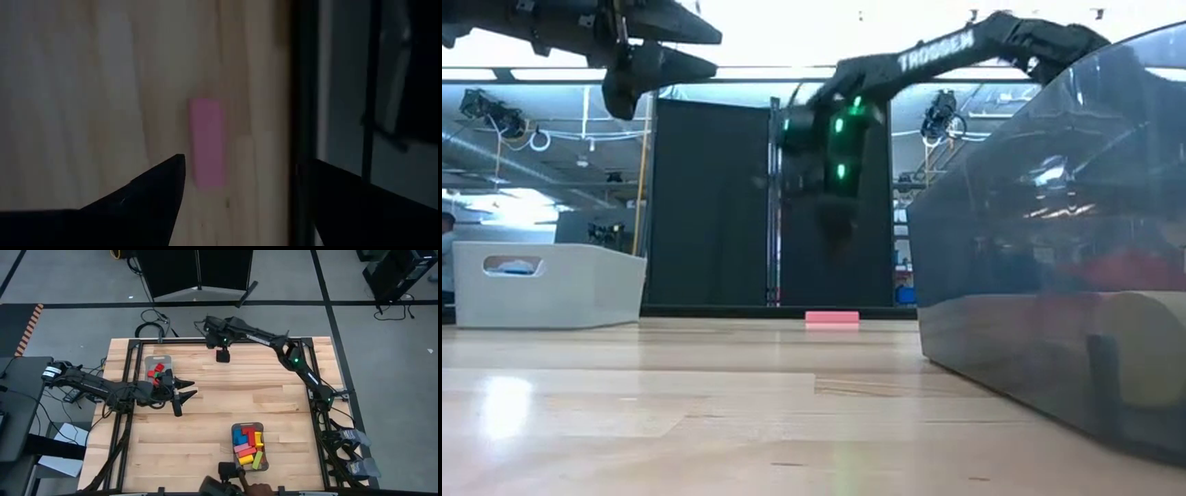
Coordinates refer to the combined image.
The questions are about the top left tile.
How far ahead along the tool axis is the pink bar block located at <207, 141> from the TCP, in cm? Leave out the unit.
6.2
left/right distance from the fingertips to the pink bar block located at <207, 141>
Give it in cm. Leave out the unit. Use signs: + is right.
-2.2
